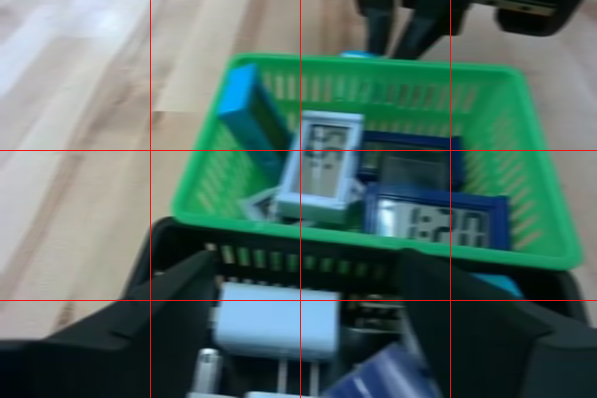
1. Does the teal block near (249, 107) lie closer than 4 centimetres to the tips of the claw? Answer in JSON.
{"result": false}
